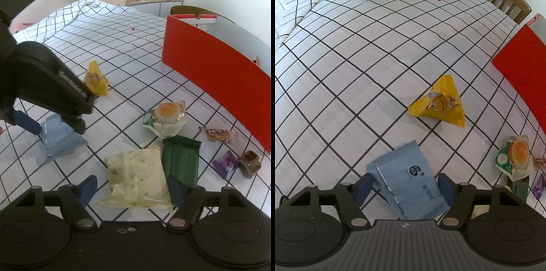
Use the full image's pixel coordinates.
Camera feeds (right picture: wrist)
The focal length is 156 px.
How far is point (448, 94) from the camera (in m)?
0.147
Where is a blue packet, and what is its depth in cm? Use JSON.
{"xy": [406, 185], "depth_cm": 13.7}
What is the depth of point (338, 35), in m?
0.192
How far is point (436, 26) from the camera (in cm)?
21.7
